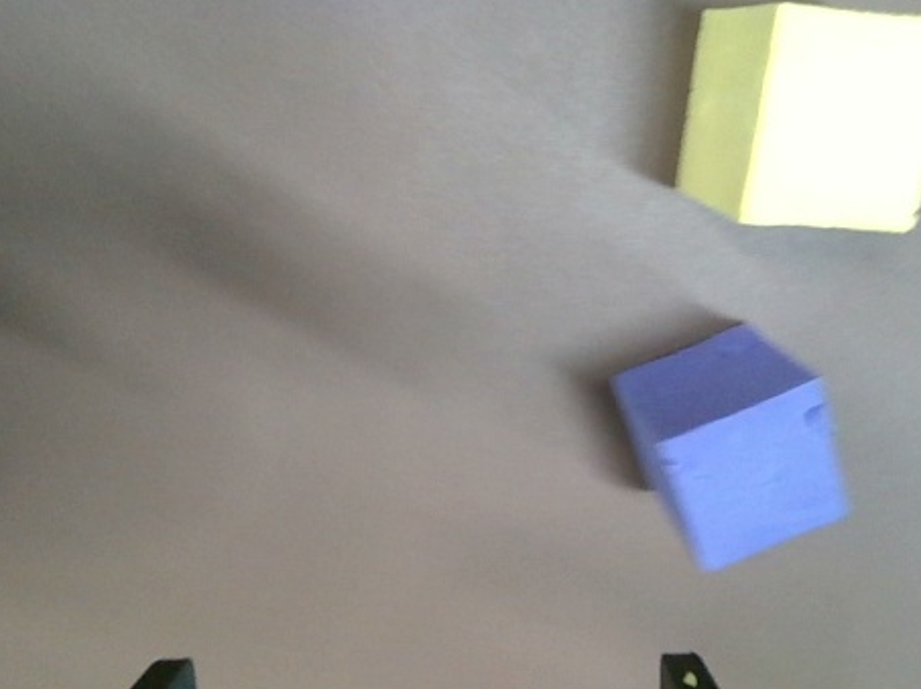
Input: If the gripper and the purple block seen at (732,440) were listed in the camera's left-to-right order, would the purple block seen at (732,440) come first?
Options: no | yes
Output: no
Input: If you scatter-plot the objects' pixel coordinates on matplotlib's default y-up axes without inverting them, which of the purple block seen at (732,440) or the yellow block seen at (824,114) is plotted higher?
Options: the yellow block | the purple block
Output: the purple block
Input: To push the yellow block seen at (824,114) off the farther of the photo's left and right edges, which side of it do I poke, left or right?
Options: left | right
Output: right
